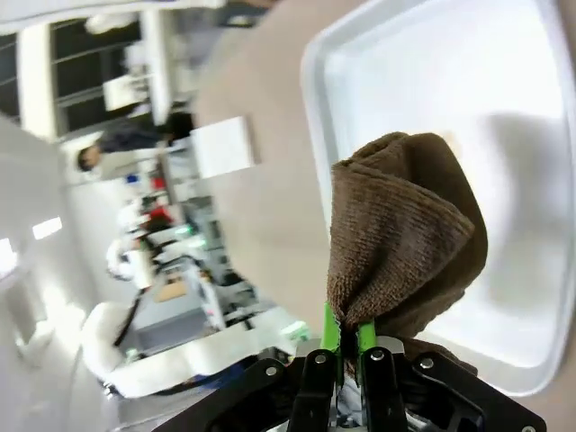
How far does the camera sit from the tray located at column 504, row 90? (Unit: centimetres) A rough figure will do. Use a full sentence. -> Relative to the camera, the tray located at column 504, row 90 sits at a depth of 18 centimetres.
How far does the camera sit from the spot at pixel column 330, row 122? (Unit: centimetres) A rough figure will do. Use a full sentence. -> Relative to the camera, the spot at pixel column 330, row 122 sits at a depth of 38 centimetres.
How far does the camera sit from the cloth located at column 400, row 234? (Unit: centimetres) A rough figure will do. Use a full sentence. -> Relative to the camera, the cloth located at column 400, row 234 sits at a depth of 11 centimetres.
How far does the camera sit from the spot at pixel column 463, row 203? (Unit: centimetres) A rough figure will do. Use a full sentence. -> Relative to the camera, the spot at pixel column 463, row 203 sits at a depth of 13 centimetres.
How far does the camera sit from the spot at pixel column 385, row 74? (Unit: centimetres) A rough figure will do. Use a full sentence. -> Relative to the camera, the spot at pixel column 385, row 74 sits at a depth of 29 centimetres.
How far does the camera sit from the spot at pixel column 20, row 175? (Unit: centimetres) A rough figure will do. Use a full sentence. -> Relative to the camera, the spot at pixel column 20, row 175 sits at a depth of 304 centimetres.
